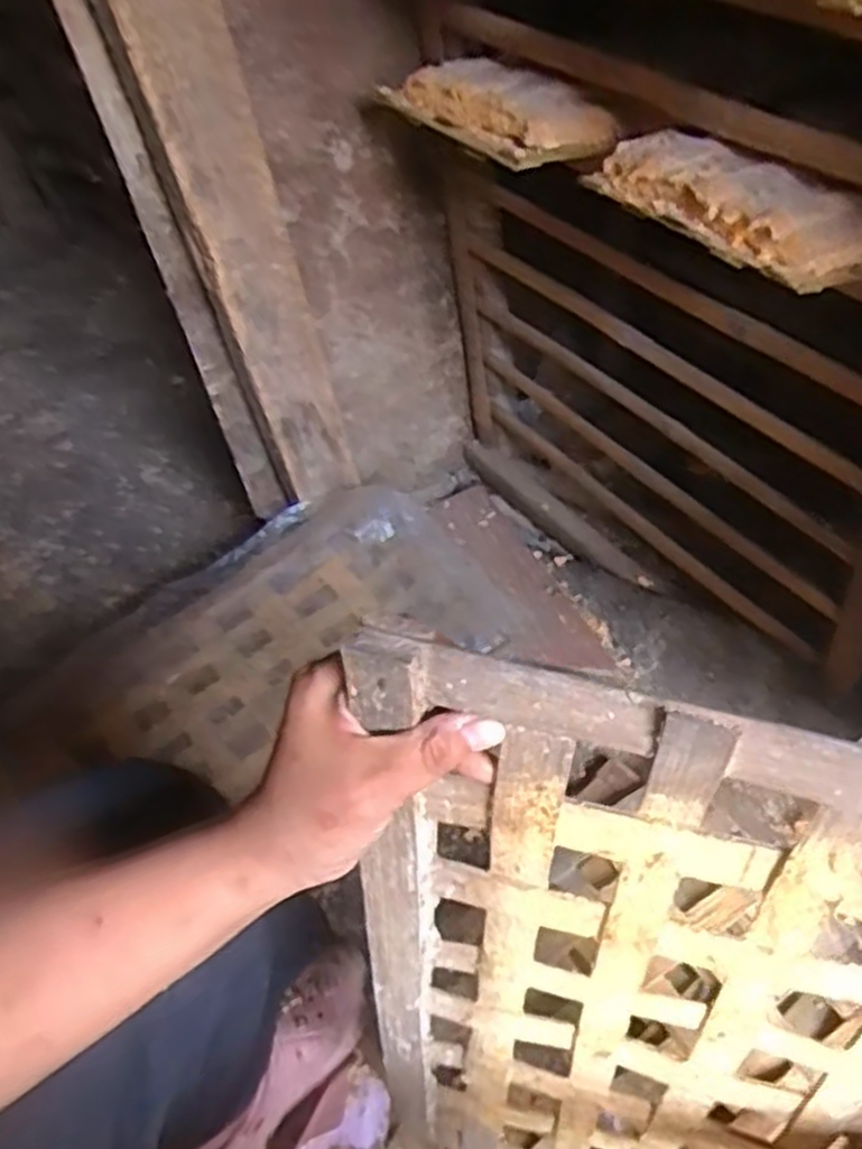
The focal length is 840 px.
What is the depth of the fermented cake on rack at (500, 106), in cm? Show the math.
Endpoints: (377, 91), (623, 134)
Physical size ≈ 23.0 cm
Apparent size = √((623 - 377)² + (134 - 91)²) = 250 px
Depth = focal length · physical size / apparent size = 840 · 23.0 / 250 = 77.3 cm
